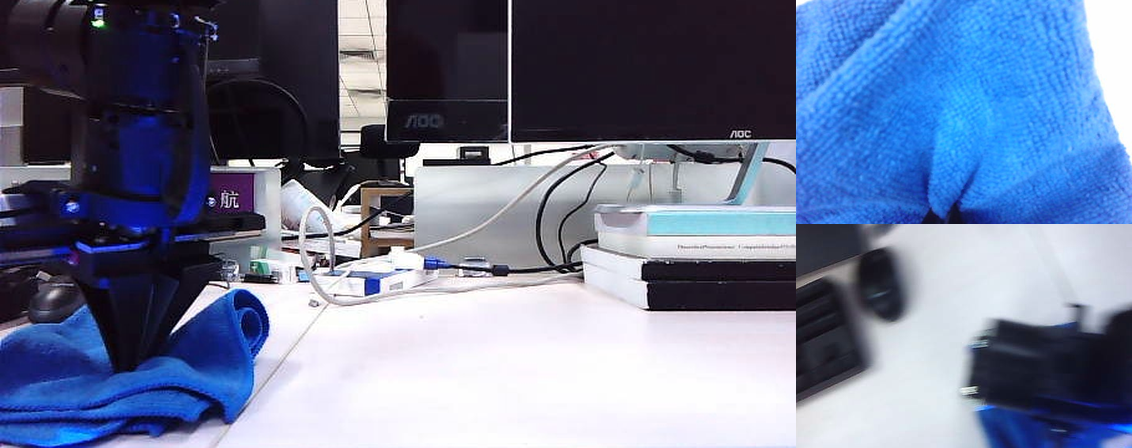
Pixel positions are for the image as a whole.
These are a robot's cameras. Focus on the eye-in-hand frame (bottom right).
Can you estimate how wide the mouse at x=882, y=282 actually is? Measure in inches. About 2.3 in.
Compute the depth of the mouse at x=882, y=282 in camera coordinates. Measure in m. About 0.473 m.
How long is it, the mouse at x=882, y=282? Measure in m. About 0.106 m.
